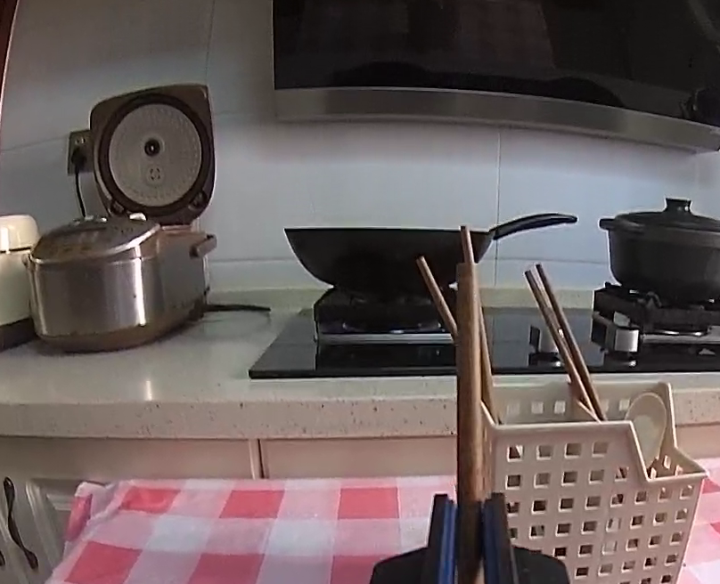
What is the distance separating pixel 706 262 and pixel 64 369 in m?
0.93

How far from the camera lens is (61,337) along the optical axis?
0.74m

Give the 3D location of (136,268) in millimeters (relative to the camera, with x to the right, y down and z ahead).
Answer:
(-327, -43, 759)

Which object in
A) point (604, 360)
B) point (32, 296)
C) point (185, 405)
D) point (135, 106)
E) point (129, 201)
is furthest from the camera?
point (129, 201)

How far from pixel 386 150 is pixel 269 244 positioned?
0.973 feet

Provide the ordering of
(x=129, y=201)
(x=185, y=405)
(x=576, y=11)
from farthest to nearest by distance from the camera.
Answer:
(x=129, y=201) → (x=576, y=11) → (x=185, y=405)

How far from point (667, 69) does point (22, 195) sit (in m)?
1.40

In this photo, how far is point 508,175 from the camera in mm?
1079

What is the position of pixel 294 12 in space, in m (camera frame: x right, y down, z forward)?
(-0.133, -0.489, 0.872)

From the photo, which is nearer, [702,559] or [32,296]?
[702,559]

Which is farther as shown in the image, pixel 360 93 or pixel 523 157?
pixel 523 157

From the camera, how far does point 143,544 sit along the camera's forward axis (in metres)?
0.42

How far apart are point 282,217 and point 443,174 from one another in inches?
12.99

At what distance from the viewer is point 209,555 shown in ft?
1.33

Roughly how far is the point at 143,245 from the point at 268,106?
453mm

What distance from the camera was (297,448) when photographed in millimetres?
542

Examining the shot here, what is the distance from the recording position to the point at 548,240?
1094 millimetres

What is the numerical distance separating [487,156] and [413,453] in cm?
72.6

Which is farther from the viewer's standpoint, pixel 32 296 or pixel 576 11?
pixel 576 11

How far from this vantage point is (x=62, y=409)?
1.735 ft

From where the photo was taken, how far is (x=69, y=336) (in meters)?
0.73

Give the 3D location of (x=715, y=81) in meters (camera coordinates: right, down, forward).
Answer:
(0.672, -0.456, 0.875)

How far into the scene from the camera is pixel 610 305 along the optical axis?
838 millimetres
